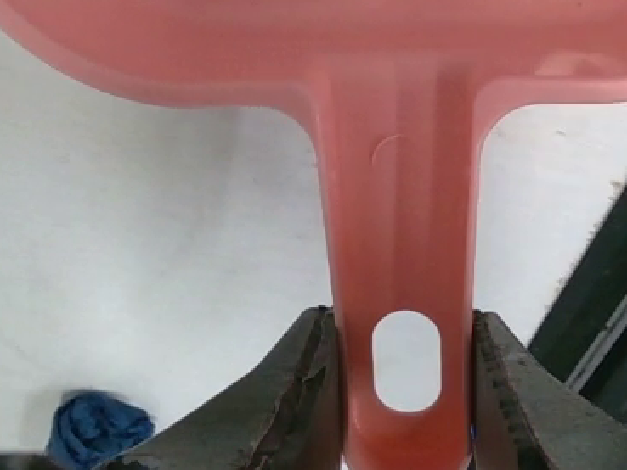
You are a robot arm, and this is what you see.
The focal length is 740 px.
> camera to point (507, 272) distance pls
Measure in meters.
about 0.211 meters
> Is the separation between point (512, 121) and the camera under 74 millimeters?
no
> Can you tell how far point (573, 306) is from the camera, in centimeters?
about 22.1 centimeters
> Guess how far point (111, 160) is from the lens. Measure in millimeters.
about 196 millimeters
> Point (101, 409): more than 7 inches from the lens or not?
yes
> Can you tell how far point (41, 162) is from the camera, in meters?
about 0.197 meters
